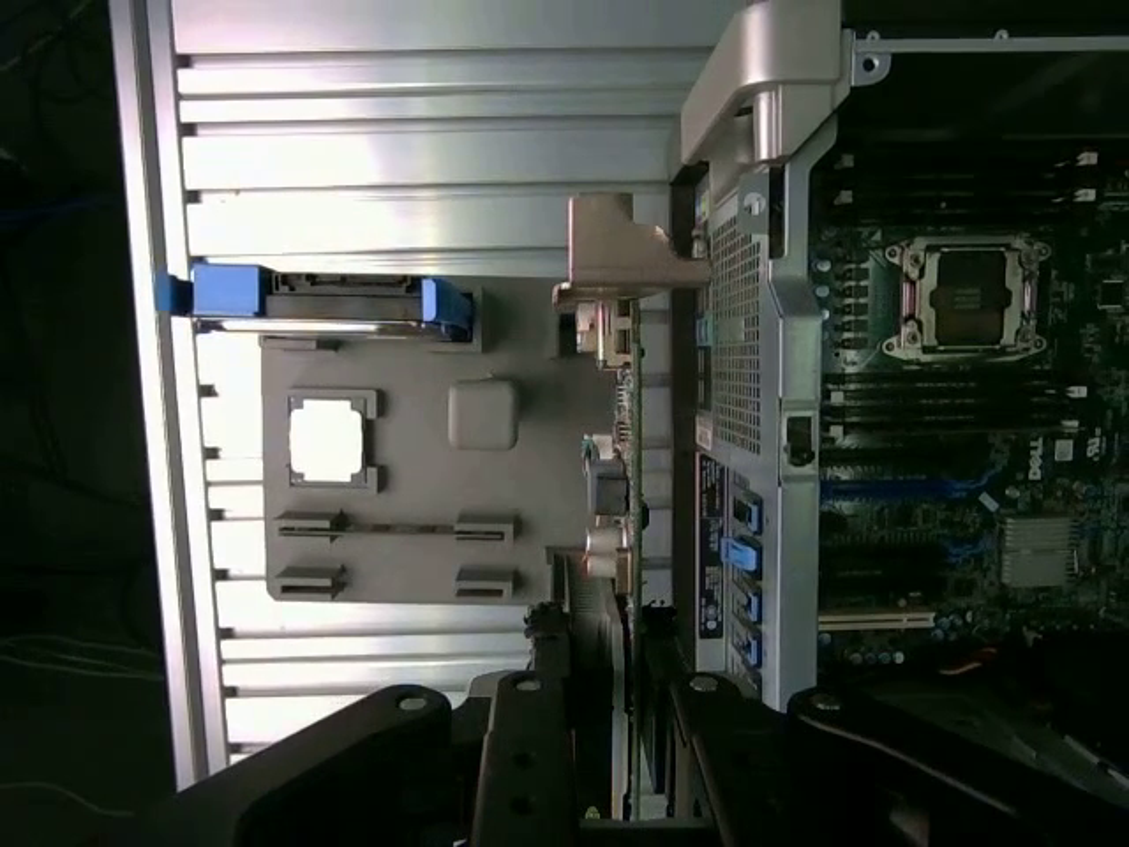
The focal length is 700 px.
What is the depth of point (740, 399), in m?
0.334
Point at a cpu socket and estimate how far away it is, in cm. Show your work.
Location: (971, 286)
Endpoints: (964, 236), (966, 358)
Apparent size = sqrt((966 - 964)^2 + (358 - 236)^2) = 122 px
Physical size: about 7.3 cm
Distance from the camera = focal length * physical size / apparent size = 700 * 7.3 / 122 = 41.9 cm
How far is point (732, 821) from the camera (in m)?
0.074
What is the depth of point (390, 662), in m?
0.460
